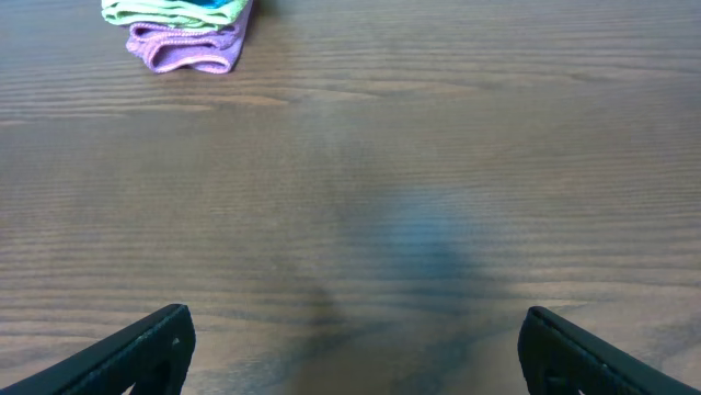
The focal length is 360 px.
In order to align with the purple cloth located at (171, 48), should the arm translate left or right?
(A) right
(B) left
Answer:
(B) left
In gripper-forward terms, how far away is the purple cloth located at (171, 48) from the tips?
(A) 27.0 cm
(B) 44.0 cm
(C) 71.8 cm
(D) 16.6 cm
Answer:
(A) 27.0 cm
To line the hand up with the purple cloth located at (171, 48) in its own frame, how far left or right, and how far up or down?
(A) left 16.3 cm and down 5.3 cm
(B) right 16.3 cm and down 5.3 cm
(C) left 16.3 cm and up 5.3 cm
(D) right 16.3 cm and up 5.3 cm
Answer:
(C) left 16.3 cm and up 5.3 cm
